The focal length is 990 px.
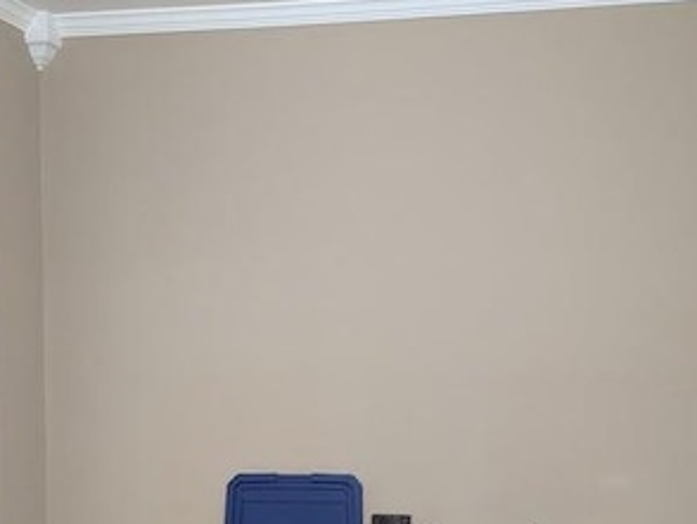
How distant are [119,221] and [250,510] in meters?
1.23

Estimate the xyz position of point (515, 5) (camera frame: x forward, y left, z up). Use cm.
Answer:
(367, -61, 93)

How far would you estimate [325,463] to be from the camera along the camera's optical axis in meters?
3.72

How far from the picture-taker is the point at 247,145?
3896mm

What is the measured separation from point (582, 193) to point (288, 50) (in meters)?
1.24

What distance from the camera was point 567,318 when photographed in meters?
3.55

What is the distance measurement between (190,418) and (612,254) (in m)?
1.72

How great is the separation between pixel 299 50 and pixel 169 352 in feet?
4.10

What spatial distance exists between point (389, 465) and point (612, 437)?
83 cm

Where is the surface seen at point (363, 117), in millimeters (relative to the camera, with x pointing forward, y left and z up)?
(3806, -66, 536)

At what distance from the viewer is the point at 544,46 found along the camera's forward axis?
3657 millimetres

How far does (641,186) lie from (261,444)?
1714 mm

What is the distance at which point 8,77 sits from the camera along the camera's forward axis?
154 inches

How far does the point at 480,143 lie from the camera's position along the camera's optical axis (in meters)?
3.69

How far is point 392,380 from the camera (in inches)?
145

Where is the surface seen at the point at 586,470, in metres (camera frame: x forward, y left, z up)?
(3.48, -0.87, -0.76)

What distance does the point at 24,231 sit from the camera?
393 cm

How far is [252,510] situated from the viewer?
146 inches
